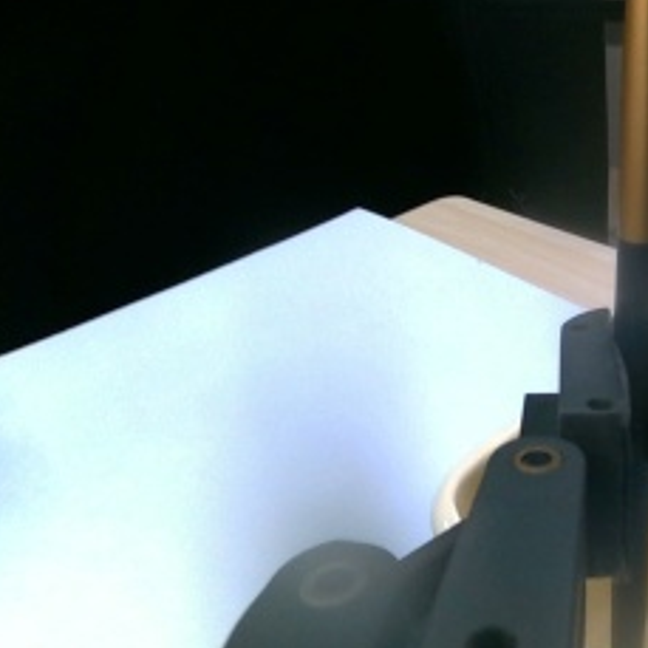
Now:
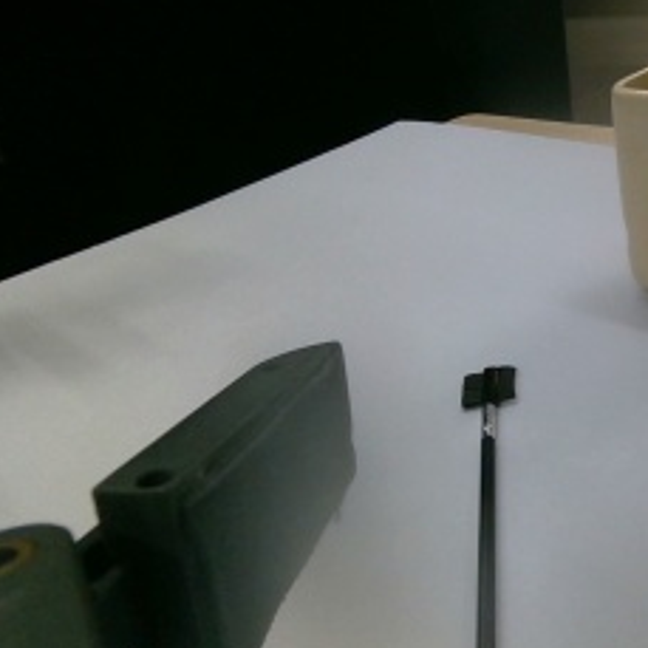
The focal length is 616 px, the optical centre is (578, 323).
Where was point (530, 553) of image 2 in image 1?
out of view
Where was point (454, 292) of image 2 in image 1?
hidden
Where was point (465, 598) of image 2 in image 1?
out of view
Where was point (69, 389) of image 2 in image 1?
out of view
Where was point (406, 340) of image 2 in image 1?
out of view
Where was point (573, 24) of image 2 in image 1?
[622, 49]
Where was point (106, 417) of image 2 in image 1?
out of view
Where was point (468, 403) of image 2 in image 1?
out of view
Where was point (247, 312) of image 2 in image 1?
out of view
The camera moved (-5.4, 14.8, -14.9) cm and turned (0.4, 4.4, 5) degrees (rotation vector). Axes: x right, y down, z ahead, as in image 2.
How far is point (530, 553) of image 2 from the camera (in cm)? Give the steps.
Match in image 1: out of view, so can't triangulate
Estimated depth ≈ 21.4 cm
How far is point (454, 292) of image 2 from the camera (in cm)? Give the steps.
Match in image 1: hidden, so can't triangulate
Estimated depth ≈ 37.1 cm
